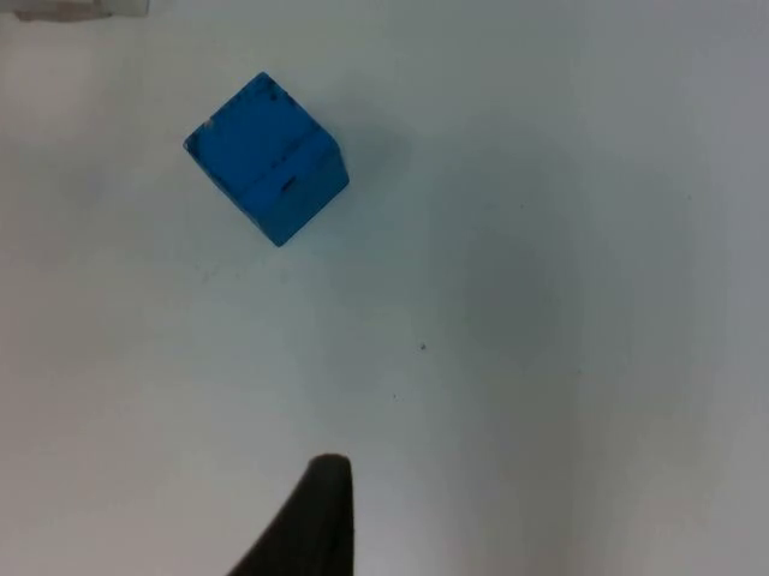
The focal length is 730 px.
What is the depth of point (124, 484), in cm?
33.9
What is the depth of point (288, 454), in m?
0.34
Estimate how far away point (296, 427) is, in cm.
34.0
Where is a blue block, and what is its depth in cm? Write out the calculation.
Pixel: (267, 157)
Opposite edges: (222, 107), (320, 209)
Size in pixels = √((320 - 222)² + (209 - 107)²) = 141 px
Actual size ≈ 6.5 cm
Depth = focal length · actual size / size in pixels = 730 · 6.5 / 141 = 33.7 cm
